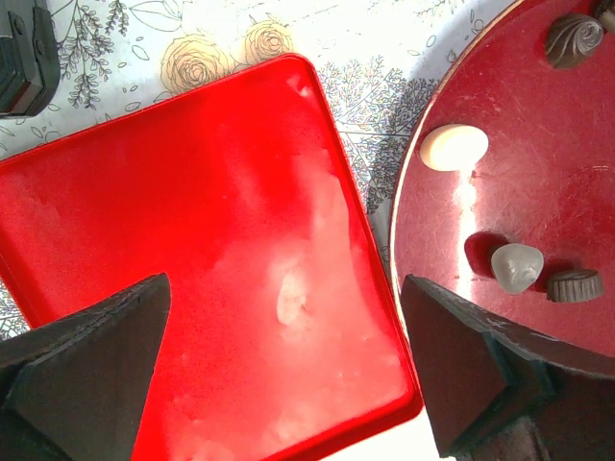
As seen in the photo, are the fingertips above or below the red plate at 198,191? Below
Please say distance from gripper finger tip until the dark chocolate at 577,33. About 22.1 centimetres
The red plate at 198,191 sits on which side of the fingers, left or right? Left
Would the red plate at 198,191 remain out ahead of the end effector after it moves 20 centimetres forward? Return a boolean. False
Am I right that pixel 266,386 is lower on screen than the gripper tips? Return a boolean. True
